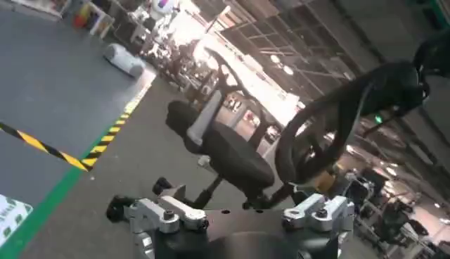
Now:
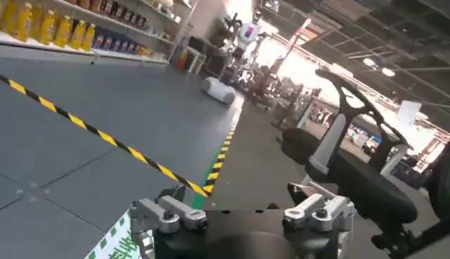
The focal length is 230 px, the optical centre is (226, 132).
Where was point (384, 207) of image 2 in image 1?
[247, 176]
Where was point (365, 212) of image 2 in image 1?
[231, 180]
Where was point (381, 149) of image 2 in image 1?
[259, 129]
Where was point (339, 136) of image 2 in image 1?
[214, 110]
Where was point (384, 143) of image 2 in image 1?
[261, 124]
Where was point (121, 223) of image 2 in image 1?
out of view
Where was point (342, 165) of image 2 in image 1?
[216, 138]
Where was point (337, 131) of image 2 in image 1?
[213, 106]
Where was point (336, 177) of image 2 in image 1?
[209, 148]
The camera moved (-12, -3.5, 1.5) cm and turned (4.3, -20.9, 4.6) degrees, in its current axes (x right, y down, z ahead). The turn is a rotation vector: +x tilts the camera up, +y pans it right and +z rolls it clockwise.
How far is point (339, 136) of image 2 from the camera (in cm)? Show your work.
In image 1: (214, 110)
Lens distortion: small
Corrected for the turn = (214, 110) rotated by (-4.3, 20.9, -4.6) degrees = (299, 124)
Disparity in x = 299 - 339 = -40 px
Pixels from centre = 299 - 226 = 73 px
Depth = (focal length * move right - pixels from centre * move ahead) / disparity = (230 * (-12) - 73 * 1.5) / (-40) = (-2760 - 109.5) / (-40) = -2869.5 / (-40) = 71.7 cm
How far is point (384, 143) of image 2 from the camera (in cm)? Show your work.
In image 1: (261, 124)
Lens distortion: small
Corrected for the turn = (261, 124) rotated by (-4.3, 20.9, -4.6) degrees = (356, 135)
Disparity in x = 356 - 384 = -28 px
Pixels from centre = 356 - 226 = 130 px
Depth = (focal length * move right - pixels from centre * move ahead) / disparity = (230 * (-12) - 130 * 1.5) / (-28) = (-2760 - 195) / (-28) = -2955 / (-28) = 105.5 cm
